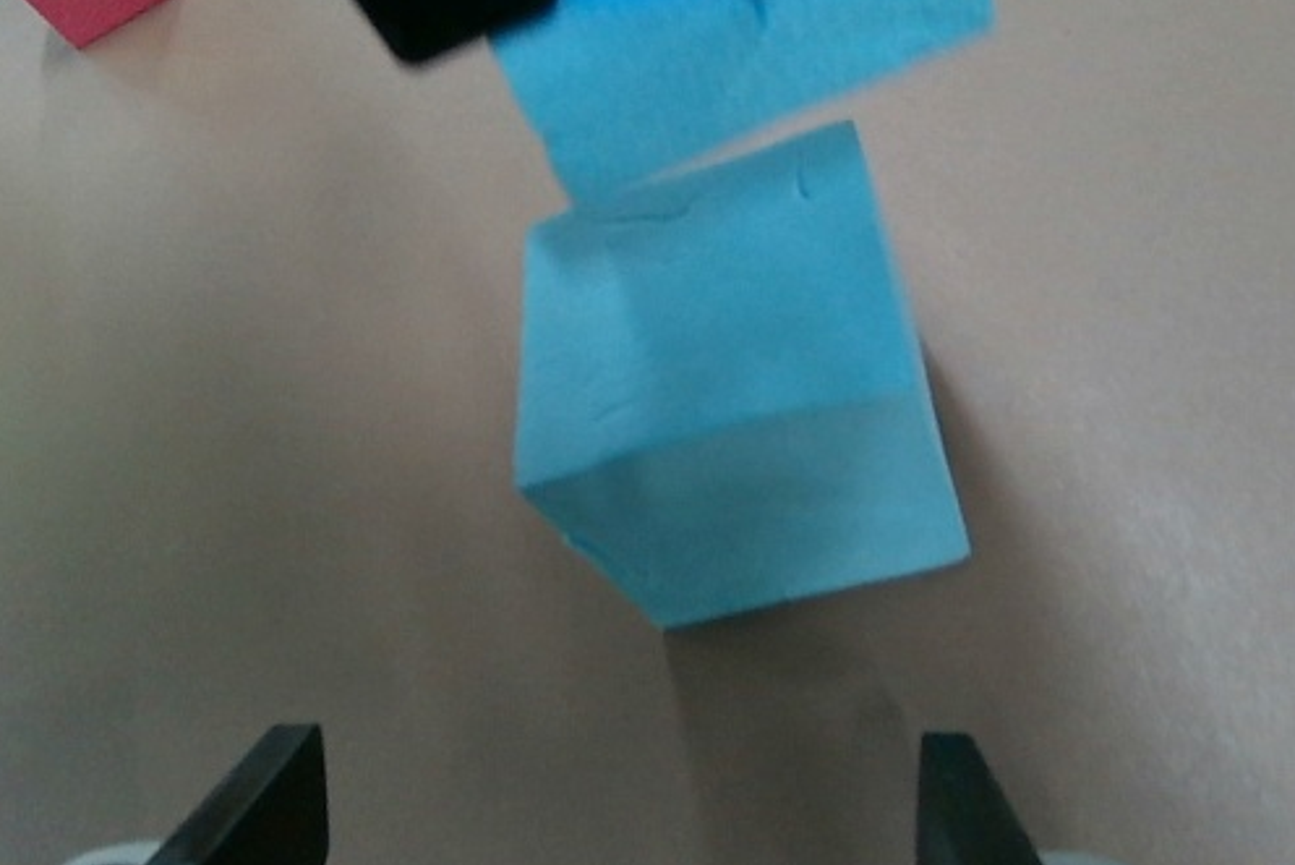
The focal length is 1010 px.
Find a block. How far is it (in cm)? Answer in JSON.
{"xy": [729, 440], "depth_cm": 14.6}
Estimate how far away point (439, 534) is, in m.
0.228
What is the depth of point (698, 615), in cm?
19.2
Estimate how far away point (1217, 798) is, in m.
0.151
